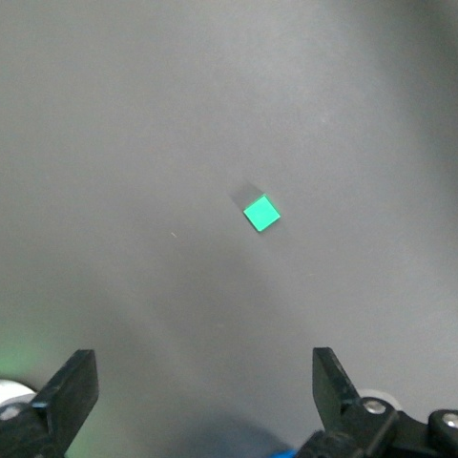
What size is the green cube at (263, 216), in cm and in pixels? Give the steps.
Physical size ≈ 4.0 cm
Edges: (253, 202), (270, 225)
Size in the image = √((270 − 253)² + (225 − 202)²) = 29 px
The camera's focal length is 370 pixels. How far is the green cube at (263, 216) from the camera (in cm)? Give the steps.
Depth = focal length × physical size ÷ size in the image = 370 × 4.0 ÷ 29 = 51.0 cm
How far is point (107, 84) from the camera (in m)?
0.52
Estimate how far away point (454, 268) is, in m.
0.52
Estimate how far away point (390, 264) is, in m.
0.53
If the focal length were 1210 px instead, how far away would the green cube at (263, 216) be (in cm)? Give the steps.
Depth = focal length × physical size ÷ size in the image = 1210 × 4.0 ÷ 29 = 166.9 cm
